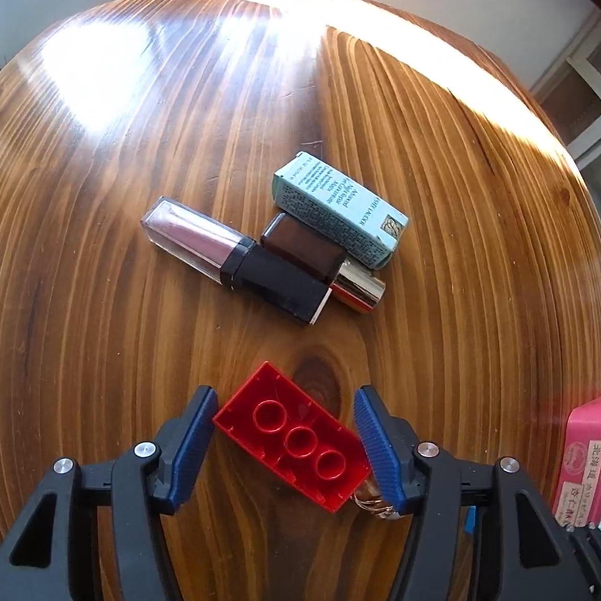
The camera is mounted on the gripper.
> How much jaw opening does the lipstick at (x=212, y=247) require? Measure in inches. Just the number.
0.9
> Give me the range from the camera to the teal box at (x=308, y=188). Measure in inches. Just the number.
4.9
> How far is the lipstick at (x=212, y=247) from me, looking through this camera? Measure in inches. Just the number.
4.7
> Between the lipstick at (x=212, y=247) and the teal box at (x=308, y=188), how far is it? Measure in inches. Just the number.
2.0
